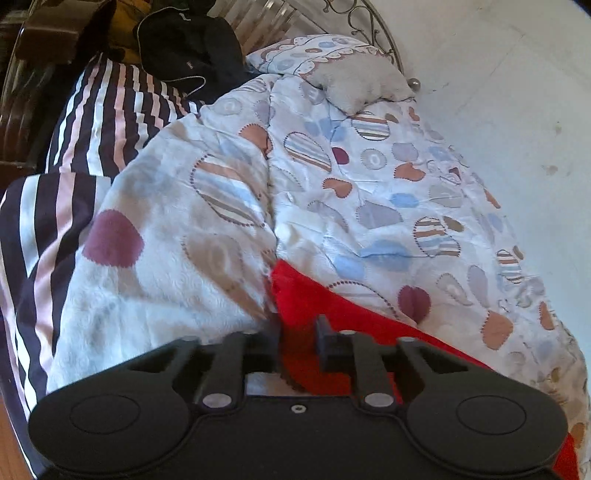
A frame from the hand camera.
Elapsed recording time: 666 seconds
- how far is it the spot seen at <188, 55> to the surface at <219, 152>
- 35.4cm
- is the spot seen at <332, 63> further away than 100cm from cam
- no
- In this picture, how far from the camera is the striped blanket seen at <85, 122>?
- 21.1cm
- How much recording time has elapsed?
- The elapsed recording time is 666 seconds.
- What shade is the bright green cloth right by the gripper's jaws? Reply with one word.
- Red
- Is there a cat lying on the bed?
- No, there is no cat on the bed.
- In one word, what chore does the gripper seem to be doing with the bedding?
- Bedmaking
